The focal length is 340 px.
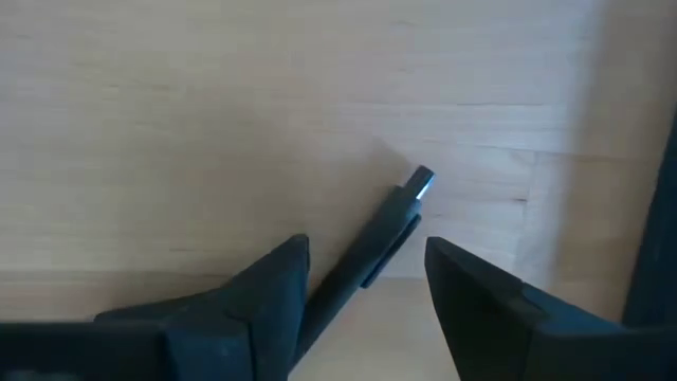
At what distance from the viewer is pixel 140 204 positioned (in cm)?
8.5

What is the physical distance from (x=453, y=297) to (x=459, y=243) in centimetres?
1.6

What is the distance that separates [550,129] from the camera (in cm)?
9.7

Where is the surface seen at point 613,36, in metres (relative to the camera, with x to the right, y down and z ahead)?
(0.076, -0.043, 0.094)

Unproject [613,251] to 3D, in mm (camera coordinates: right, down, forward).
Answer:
(88, 19, 109)

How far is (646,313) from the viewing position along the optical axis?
0.112 m

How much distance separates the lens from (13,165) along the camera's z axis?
0.079 meters

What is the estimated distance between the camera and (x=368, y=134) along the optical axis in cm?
9.0

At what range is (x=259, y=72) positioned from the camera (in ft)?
0.273

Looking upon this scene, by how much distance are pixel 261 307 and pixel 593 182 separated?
4.04 inches

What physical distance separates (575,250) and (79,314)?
14.4cm

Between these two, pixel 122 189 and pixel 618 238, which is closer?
pixel 122 189

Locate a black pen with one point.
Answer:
(386, 238)

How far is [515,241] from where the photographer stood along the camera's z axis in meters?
0.103

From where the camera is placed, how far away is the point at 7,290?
85 millimetres

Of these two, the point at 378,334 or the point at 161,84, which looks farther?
the point at 378,334

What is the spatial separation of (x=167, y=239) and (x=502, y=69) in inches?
3.91
